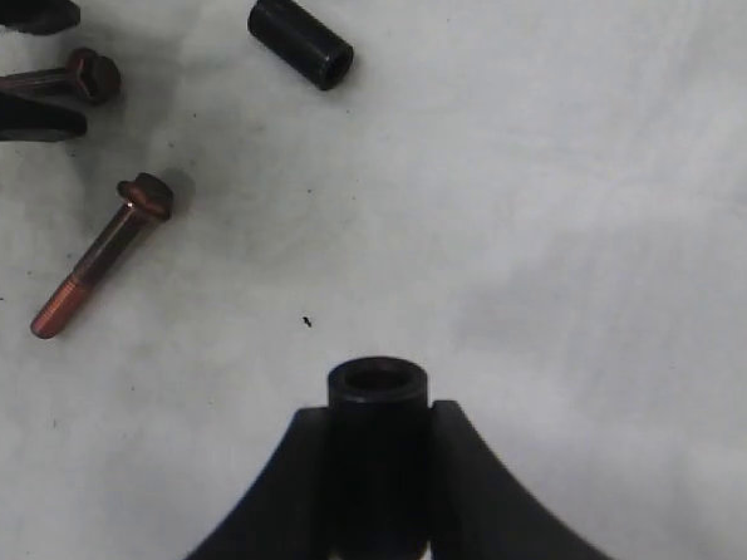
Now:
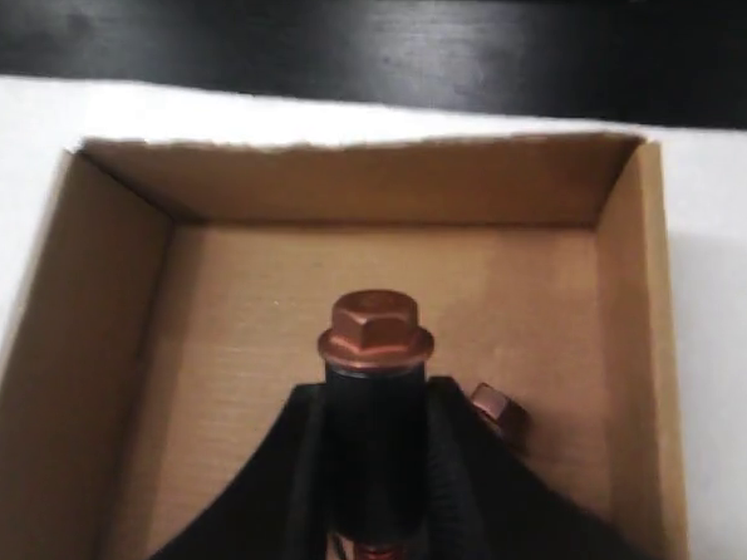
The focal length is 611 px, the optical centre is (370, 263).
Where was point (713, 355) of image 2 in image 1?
out of view
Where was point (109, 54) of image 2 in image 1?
out of view
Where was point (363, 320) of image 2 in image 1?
moved
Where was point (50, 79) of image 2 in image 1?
out of view
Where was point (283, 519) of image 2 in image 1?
on the gripper
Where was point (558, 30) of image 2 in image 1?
out of view
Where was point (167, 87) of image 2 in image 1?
out of view
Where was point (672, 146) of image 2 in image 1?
out of view
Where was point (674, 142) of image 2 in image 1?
out of view
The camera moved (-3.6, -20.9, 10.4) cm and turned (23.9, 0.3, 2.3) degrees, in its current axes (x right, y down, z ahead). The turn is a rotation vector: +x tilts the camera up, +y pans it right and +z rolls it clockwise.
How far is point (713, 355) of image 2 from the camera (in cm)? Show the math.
In image 1: out of view, so can't triangulate
Estimated depth: about 18.8 cm
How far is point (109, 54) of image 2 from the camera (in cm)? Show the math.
In image 1: out of view, so can't triangulate
Estimated depth: about 30.8 cm
